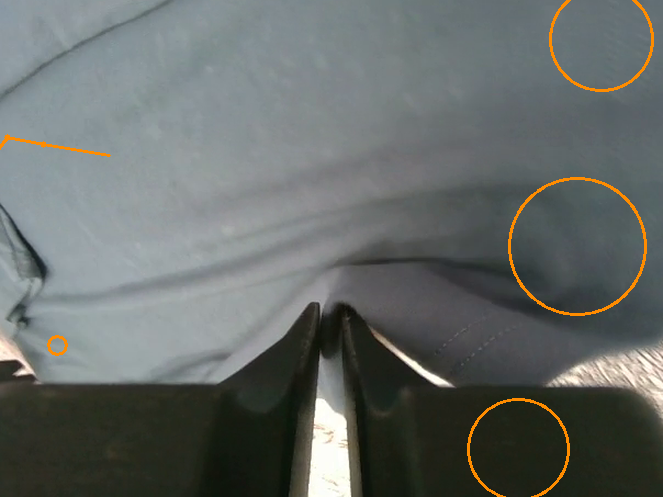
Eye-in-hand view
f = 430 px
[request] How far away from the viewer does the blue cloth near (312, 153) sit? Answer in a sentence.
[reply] I'd estimate 16.0 cm.
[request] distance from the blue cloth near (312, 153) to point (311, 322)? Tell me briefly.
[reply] Close to 6.7 cm.
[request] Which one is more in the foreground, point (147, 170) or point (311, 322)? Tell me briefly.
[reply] Point (311, 322).
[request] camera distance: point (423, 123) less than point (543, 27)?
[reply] no
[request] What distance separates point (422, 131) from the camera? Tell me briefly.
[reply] 13.6 cm.
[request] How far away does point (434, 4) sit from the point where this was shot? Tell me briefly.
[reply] 11.6 cm or so.
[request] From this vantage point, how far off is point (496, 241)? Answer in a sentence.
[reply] It's about 14.3 cm away.
